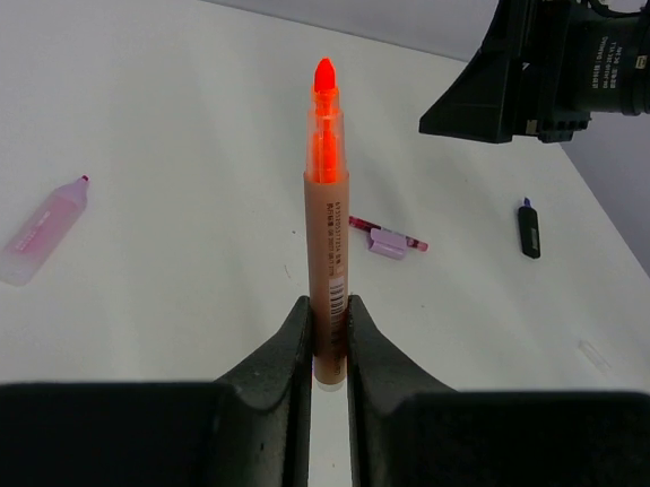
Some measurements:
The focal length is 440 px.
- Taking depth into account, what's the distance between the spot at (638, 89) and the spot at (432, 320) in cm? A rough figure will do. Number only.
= 26
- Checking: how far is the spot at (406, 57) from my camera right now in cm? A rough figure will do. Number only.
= 72
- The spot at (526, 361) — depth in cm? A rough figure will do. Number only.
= 46
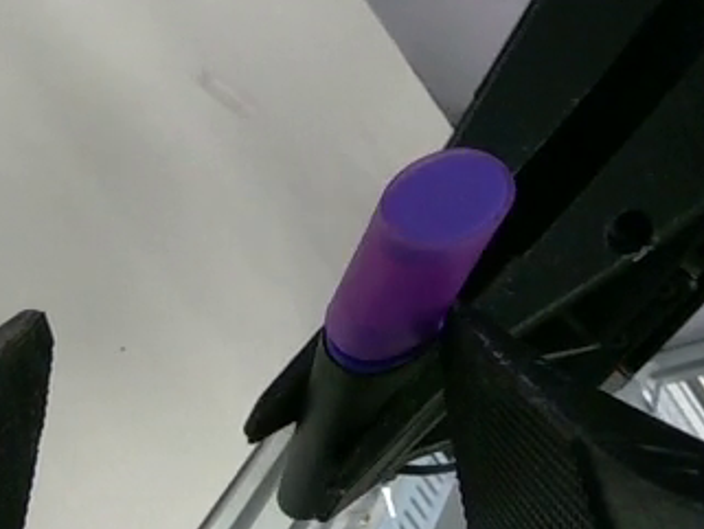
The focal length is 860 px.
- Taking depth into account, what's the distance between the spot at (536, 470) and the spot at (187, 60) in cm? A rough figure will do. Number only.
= 48
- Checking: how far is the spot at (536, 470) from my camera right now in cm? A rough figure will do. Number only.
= 10
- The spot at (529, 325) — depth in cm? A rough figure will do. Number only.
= 17
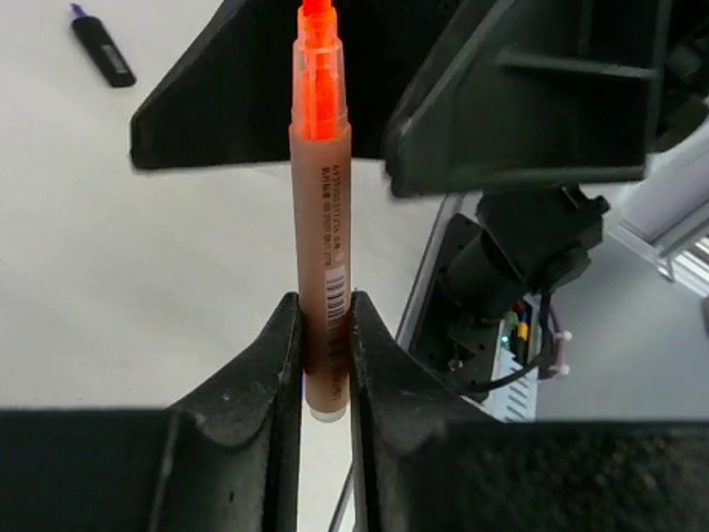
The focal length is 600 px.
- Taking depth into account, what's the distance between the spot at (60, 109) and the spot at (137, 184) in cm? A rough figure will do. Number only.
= 9
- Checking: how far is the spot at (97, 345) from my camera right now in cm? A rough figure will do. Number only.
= 35
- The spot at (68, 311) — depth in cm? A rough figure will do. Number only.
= 36
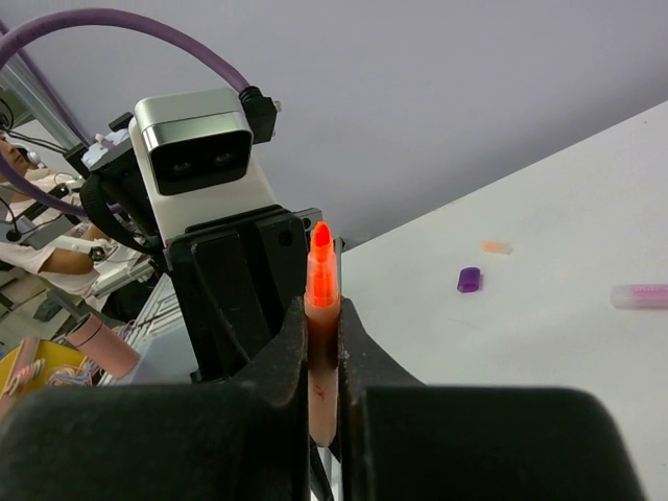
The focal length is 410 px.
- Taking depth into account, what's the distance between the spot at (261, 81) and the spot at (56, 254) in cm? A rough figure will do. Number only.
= 111
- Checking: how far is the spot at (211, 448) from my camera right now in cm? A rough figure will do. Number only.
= 3
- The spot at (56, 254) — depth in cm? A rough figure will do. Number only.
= 136
